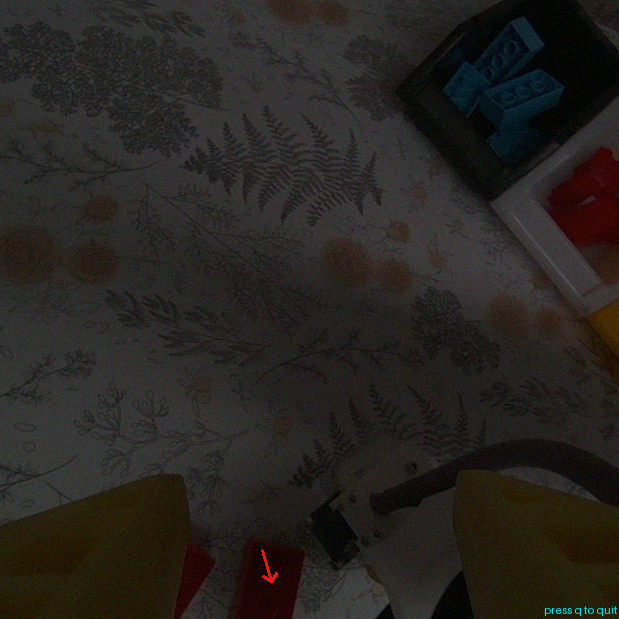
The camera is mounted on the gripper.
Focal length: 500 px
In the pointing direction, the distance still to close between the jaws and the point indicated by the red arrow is 0.12 m.
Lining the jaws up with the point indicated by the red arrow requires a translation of 0.03 m to the left and 0.19 m down.
